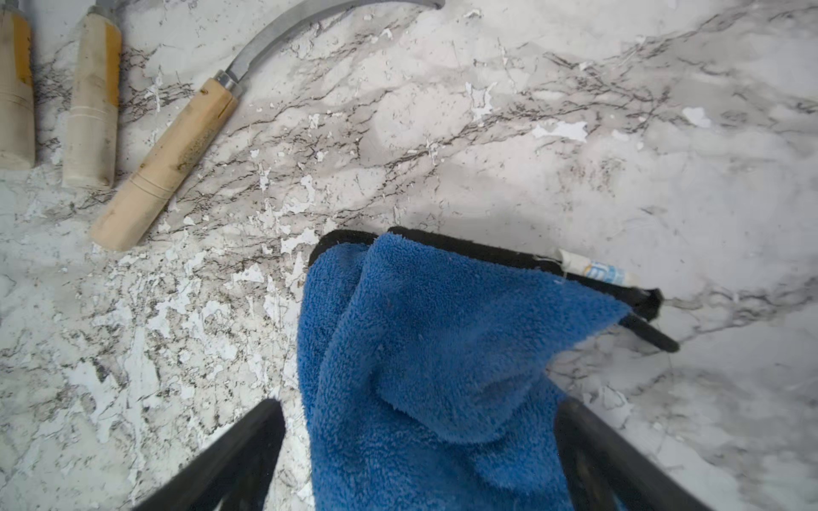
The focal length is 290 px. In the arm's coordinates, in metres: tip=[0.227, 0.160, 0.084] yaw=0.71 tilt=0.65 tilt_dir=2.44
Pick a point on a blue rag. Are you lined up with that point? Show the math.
Blue rag: at (433, 332)
Going straight down, the gripper lands at: (421, 389)
Error right in the picture ≈ 0.005 m
Error up in the picture ≈ 0.023 m
Picture right, in the arm's axes = (cos(yaw), sin(yaw)) = (cos(0.71), sin(0.71)) = (0.758, 0.652)
Picture up, in the arm's axes = (-sin(yaw), cos(yaw)) = (-0.652, 0.758)
Move = error right * picture right + error up * picture up = 0.005 * (0.758, 0.652) + 0.023 * (-0.652, 0.758) = (-0.011, 0.021) m
Target = tip + move = (0.227, 0.160) + (-0.011, 0.021) = (0.216, 0.181) m
Length of the move = sqrt((-0.011)^2 + 0.021^2) = 0.024 m
Lined up (within 0.02 m)? 0.024 >= 0.02, so no
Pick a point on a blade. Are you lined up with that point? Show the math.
Blade: at (274, 34)
Going straight down, the gripper lands at: (421, 389)
Error right in the picture ≈ -0.112 m
Error up in the picture ≈ 0.216 m
Picture right, in the arm's axes = (cos(yaw), sin(yaw)) = (cos(0.71), sin(0.71)) = (0.758, 0.652)
Picture up, in the arm's axes = (-sin(yaw), cos(yaw)) = (-0.652, 0.758)
Move = error right * picture right + error up * picture up = -0.112 * (0.758, 0.652) + 0.216 * (-0.652, 0.758) = (-0.226, 0.091) m
Target = tip + move = (0.227, 0.160) + (-0.226, 0.091) = (0.001, 0.251) m
Length of the move = sqrt((-0.226)^2 + 0.091^2) = 0.244 m
Lined up (within 0.02 m)? 0.244 >= 0.02, so no
